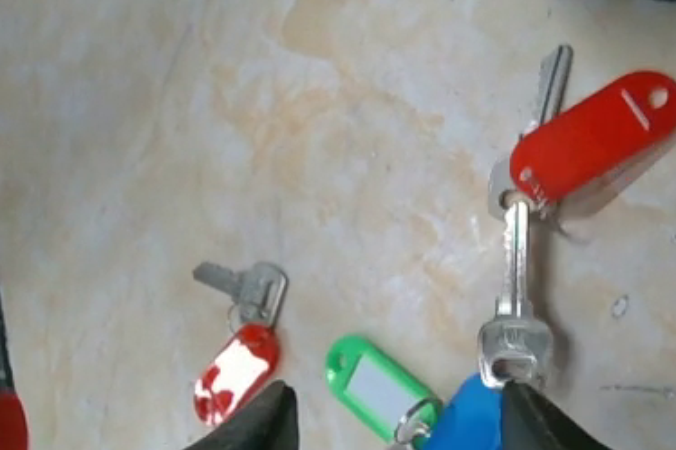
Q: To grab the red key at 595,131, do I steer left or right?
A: Right.
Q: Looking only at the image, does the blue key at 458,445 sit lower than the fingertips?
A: Yes.
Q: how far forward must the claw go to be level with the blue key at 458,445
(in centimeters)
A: 1.5 centimeters.
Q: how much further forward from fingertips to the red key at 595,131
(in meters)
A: 0.077 meters.
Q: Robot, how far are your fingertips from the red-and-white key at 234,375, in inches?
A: 5.2 inches.
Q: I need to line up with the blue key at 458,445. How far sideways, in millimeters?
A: 14 millimeters to the right.
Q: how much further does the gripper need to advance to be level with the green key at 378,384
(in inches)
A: 1.7 inches.
